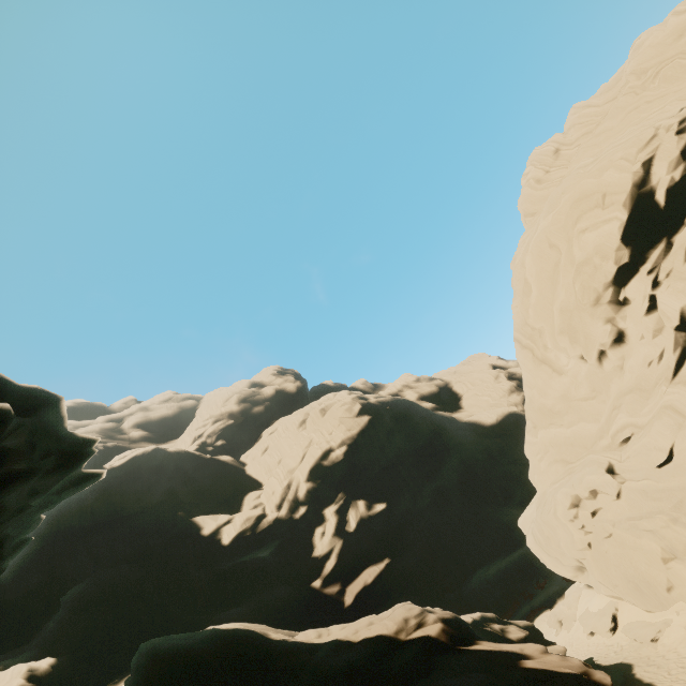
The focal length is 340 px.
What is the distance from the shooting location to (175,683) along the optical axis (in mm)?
10406

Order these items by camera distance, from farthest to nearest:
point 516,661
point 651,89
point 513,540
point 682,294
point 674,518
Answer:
point 513,540
point 651,89
point 682,294
point 674,518
point 516,661

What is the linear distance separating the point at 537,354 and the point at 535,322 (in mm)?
2649

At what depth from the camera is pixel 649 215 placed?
19.7 metres

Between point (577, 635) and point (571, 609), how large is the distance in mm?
3440

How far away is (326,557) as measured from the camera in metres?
41.9

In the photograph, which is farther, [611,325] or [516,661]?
[611,325]

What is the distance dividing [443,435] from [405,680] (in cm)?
5277

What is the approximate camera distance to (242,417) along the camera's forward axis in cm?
6875

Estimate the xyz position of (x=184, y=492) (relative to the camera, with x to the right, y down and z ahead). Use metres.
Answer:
(-24.98, 23.62, 54.19)

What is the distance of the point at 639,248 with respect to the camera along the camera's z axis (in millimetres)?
19750

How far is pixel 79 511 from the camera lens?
47156 mm

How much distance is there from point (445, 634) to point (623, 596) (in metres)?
14.4

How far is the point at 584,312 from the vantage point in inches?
865

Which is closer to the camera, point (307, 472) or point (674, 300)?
point (674, 300)

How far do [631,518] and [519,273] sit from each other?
18255 millimetres

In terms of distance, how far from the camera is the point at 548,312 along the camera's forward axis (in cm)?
2545

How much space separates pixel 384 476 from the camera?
4941 centimetres

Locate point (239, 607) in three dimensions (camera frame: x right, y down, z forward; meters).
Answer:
(-10.61, 27.11, 35.19)

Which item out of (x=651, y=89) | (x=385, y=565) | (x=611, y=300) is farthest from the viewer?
(x=385, y=565)

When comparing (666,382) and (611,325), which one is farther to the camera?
(611,325)

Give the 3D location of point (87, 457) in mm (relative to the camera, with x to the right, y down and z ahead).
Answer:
(-9078, 4054, 12180)

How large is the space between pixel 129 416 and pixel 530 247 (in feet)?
281
